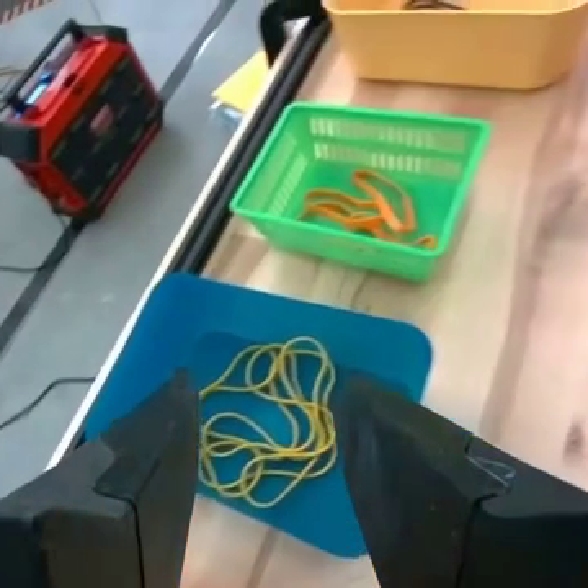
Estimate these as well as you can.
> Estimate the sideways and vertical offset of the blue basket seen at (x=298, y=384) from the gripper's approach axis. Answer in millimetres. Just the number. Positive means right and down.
(42, 122)
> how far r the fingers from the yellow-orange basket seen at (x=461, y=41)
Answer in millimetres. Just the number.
396
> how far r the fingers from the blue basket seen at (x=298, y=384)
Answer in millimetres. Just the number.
256
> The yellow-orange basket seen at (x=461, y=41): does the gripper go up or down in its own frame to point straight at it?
up
